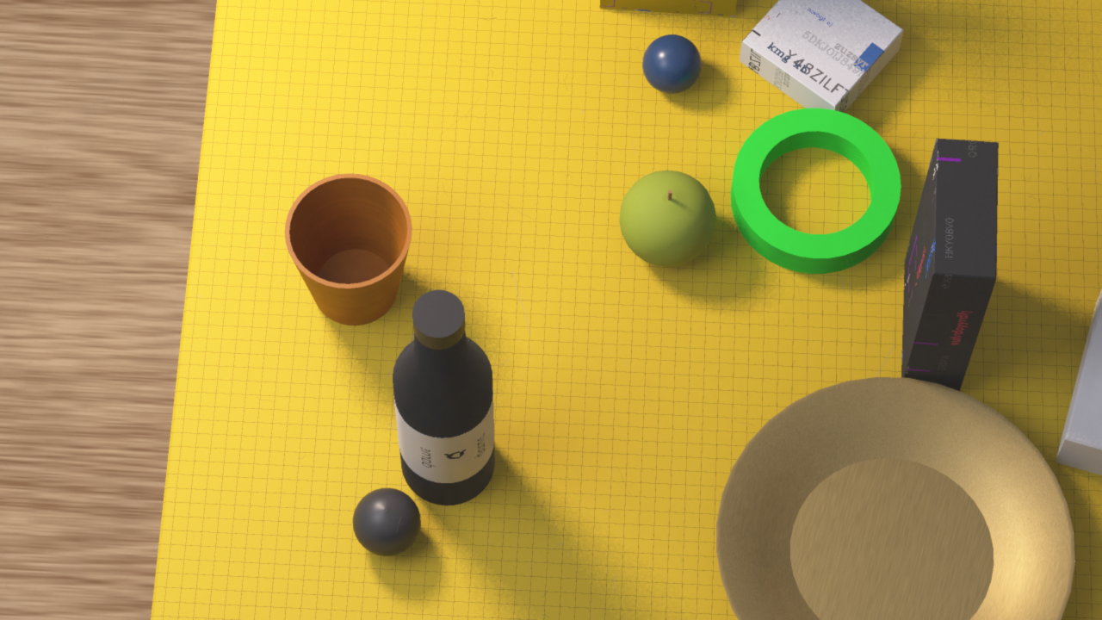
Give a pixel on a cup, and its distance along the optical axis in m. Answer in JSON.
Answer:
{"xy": [349, 245], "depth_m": 2.037}

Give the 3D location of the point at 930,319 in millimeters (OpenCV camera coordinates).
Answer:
(233, 6, 1907)

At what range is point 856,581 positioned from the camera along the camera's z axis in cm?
194.9

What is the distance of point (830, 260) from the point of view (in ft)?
6.635

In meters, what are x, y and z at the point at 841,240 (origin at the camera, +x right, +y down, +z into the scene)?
(0.189, -0.045, 2.024)

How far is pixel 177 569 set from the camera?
1.953m

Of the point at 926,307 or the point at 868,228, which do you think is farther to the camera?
the point at 868,228

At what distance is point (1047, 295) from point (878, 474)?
0.172m

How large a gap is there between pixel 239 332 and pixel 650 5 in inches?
14.23

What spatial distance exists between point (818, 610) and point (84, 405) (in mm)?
1015

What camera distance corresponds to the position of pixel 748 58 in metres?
2.092

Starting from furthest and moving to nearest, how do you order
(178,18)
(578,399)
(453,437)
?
(178,18) > (578,399) > (453,437)

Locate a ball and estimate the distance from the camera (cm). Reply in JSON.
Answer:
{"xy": [386, 522], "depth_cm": 192.3}

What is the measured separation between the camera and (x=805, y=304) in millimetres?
2031

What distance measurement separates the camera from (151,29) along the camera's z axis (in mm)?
2922

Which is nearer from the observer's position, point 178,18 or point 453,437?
point 453,437

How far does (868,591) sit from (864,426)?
108 millimetres

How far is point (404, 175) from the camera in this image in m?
2.068

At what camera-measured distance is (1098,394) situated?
196.1cm
